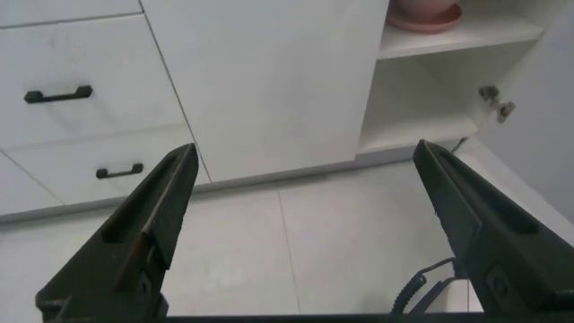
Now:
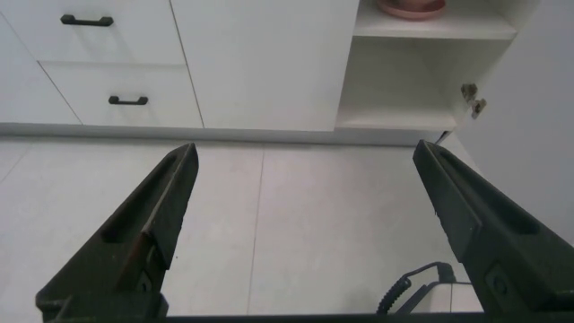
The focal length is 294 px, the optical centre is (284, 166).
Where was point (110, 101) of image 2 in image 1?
[98, 176]
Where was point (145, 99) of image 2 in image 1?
[140, 166]
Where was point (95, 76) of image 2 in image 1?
[76, 153]
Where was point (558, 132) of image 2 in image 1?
out of view
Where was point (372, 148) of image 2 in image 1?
[391, 166]
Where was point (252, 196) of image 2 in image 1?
[281, 248]
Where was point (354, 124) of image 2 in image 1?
[374, 147]
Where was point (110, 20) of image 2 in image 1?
[89, 89]
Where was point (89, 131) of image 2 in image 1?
[73, 207]
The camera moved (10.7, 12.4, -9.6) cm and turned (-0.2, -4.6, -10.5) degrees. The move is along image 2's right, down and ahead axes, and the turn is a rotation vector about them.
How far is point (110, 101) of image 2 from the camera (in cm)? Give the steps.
In image 1: (98, 176)
Lens distortion: small
Without the rotation = (98, 176) rotated by (0.2, 4.6, 10.5) degrees = (131, 144)
Disparity in y = 144 - 101 = 43 px
Pixels from centre = 144 - 166 = -22 px
Depth = (focal length × move down - pixels from centre × move ahead) / disparity = (294 × 12.4 - (-22) × (-9.6)) / 43 = (3645.6 - 211.2) / 43 = 3434.4 / 43 = 79.9 cm
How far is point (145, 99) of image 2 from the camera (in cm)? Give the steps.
In image 1: (140, 166)
Lens distortion: small
Without the rotation = (140, 166) rotated by (0.2, 4.6, 10.5) degrees = (170, 142)
Disparity in y = 142 - 99 = 43 px
Pixels from centre = 142 - 166 = -24 px
Depth = (focal length × move down - pixels from centre × move ahead) / disparity = (294 × 12.4 - (-24) × (-9.6)) / 43 = (3645.6 - 230.4) / 43 = 3415.2 / 43 = 79.4 cm
